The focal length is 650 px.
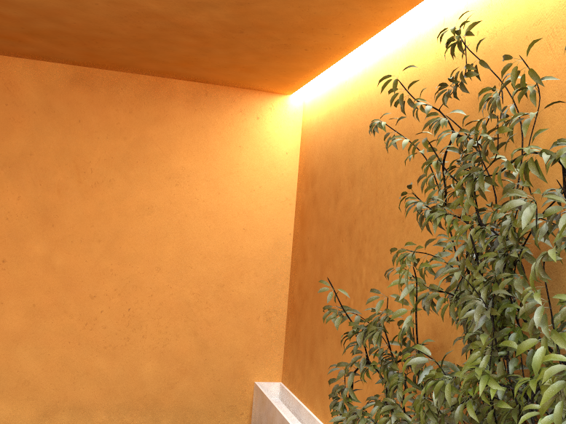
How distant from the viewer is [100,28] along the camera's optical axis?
14.1 ft

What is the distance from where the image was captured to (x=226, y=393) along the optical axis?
18.7 ft

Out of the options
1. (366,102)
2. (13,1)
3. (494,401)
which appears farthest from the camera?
(366,102)

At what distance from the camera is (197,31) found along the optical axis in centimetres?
418

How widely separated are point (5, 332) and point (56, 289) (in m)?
0.51

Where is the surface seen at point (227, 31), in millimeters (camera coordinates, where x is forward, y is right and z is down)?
(4132, -350, -1142)

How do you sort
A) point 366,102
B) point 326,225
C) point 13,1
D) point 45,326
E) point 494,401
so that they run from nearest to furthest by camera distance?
point 494,401
point 13,1
point 366,102
point 326,225
point 45,326

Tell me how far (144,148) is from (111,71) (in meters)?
0.69

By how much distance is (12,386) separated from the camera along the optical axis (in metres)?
5.25

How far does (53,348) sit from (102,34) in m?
2.59

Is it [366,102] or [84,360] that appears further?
[84,360]

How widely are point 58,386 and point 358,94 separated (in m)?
3.39

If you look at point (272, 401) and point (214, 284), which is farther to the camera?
point (214, 284)

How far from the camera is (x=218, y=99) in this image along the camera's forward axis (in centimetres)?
570

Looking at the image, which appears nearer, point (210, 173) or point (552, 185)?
point (552, 185)

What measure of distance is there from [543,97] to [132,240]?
3830 mm

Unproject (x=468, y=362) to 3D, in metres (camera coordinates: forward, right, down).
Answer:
(1.95, 0.56, 0.46)

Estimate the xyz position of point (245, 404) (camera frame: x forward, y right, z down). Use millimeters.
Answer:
(5726, -332, 1719)

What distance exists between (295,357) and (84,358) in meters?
1.77

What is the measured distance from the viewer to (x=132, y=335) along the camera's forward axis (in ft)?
18.0

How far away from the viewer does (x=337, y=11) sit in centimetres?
359

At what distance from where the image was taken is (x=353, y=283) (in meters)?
4.28

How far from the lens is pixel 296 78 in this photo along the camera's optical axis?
17.2ft
